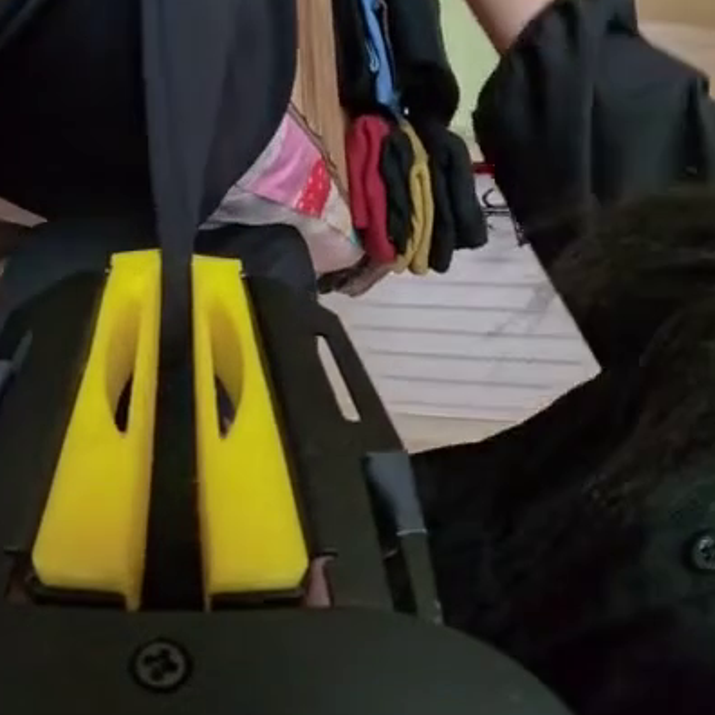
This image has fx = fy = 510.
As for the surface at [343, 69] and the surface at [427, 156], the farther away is the surface at [427, 156].
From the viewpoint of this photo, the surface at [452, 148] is 0.825 m away.
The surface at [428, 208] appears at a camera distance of 0.809 m.
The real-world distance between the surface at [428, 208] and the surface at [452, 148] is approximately 0.120 m.
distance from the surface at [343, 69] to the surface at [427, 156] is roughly 0.205 m
